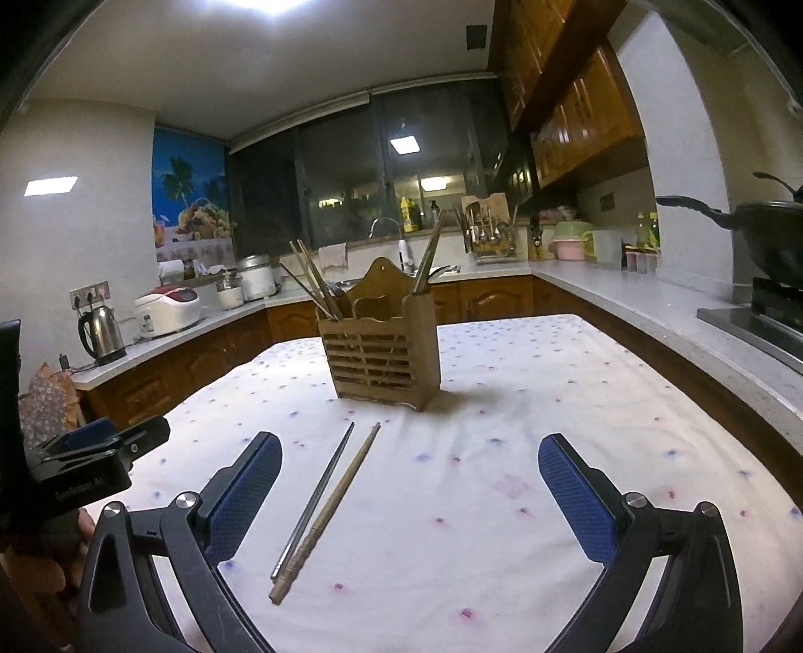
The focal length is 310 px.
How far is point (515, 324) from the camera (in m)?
0.654
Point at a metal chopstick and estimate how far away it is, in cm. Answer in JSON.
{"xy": [305, 518], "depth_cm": 21.4}
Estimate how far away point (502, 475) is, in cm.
23.3
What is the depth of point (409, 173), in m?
1.907
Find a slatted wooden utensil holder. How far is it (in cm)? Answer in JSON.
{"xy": [383, 350], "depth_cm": 36.6}
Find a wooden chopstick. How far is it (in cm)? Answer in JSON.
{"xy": [285, 579], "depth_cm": 15.4}
